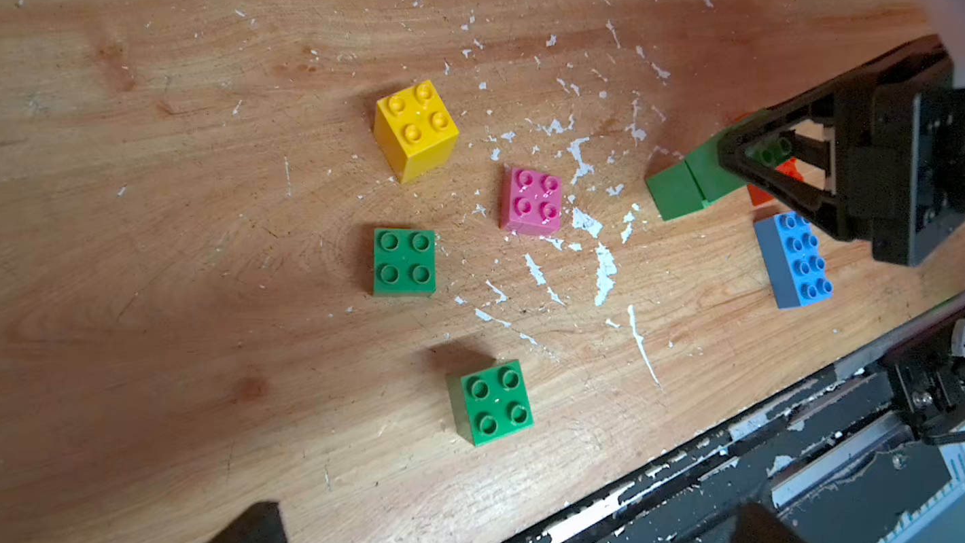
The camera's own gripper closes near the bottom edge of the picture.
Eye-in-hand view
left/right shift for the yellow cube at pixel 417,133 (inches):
1.7 to the left
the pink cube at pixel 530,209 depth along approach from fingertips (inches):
7.3
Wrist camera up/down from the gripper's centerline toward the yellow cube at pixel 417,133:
up
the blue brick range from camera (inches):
12.7
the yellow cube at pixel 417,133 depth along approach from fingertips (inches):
6.8
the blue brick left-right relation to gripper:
right
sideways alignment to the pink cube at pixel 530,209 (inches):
0.6 to the right
